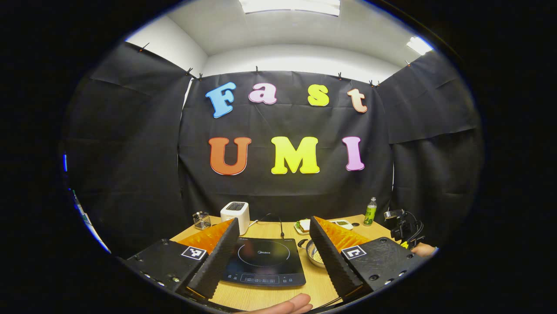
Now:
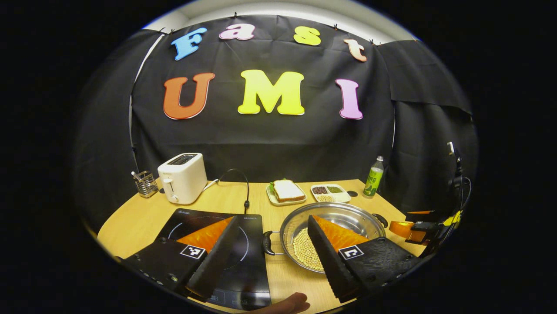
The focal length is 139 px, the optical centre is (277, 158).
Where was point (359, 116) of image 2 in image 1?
[361, 167]
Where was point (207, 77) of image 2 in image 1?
[246, 142]
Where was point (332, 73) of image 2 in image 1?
[339, 132]
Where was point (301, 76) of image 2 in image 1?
[316, 140]
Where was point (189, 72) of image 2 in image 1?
[228, 133]
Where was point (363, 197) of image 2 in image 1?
[363, 225]
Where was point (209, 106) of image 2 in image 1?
[249, 166]
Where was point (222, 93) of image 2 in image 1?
[257, 156]
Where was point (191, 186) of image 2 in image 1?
[244, 224]
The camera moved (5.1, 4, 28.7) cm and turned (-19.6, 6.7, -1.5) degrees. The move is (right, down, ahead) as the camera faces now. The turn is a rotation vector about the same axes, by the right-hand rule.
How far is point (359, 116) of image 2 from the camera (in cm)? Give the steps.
In image 1: (361, 167)
Lens distortion: too large to triangulate
Depth by eye ≈ 73.2 cm
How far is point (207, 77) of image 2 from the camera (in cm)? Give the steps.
In image 1: (246, 142)
Lens distortion: too large to triangulate
Depth by eye ≈ 57.2 cm
